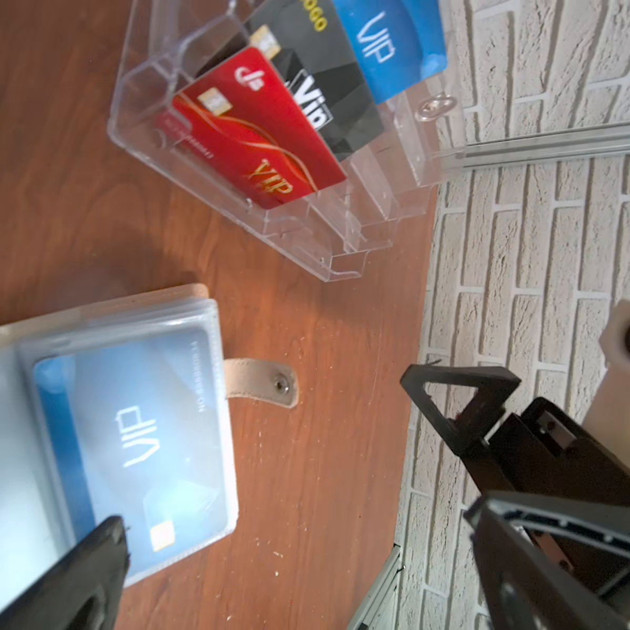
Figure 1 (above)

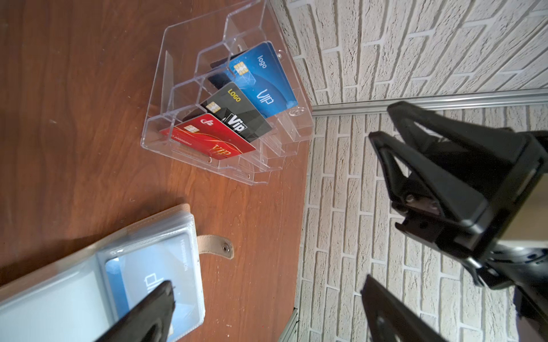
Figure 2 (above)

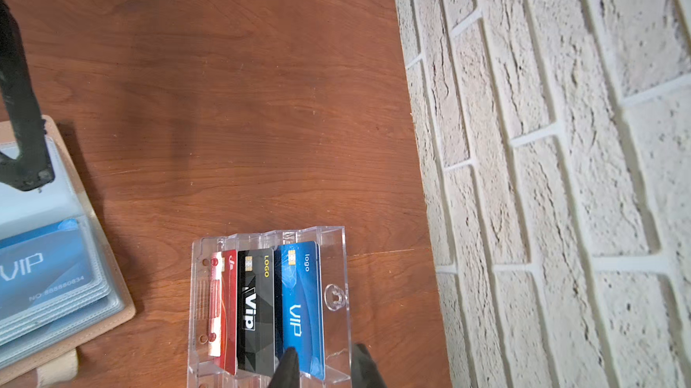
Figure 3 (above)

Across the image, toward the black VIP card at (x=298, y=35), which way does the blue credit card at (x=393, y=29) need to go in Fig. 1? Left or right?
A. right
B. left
B.
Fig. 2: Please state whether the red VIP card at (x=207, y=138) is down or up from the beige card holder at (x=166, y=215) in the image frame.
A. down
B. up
B.
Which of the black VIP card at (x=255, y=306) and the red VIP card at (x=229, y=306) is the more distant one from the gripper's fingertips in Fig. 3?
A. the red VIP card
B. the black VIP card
A.
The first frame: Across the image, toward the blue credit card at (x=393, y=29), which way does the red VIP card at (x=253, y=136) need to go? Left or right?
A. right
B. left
A.
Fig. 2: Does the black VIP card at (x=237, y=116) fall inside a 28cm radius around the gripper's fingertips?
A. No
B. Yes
B.
